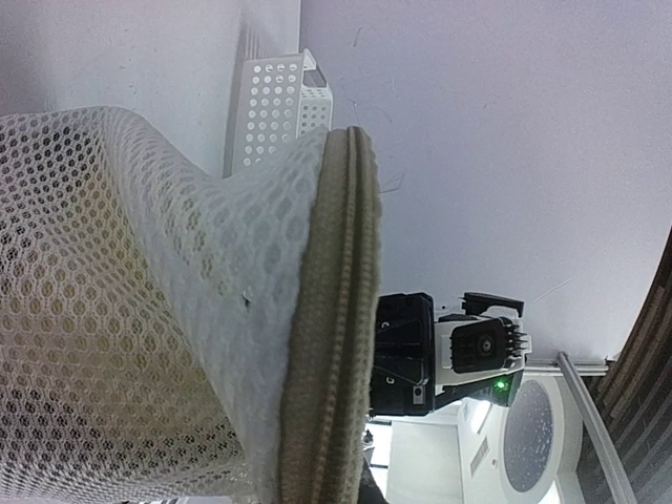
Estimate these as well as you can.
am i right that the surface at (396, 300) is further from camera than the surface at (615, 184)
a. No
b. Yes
a
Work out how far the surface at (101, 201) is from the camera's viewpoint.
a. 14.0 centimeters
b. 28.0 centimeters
a
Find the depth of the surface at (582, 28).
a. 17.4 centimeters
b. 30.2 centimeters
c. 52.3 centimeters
c
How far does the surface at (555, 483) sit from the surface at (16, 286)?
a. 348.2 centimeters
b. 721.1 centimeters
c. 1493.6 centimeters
a
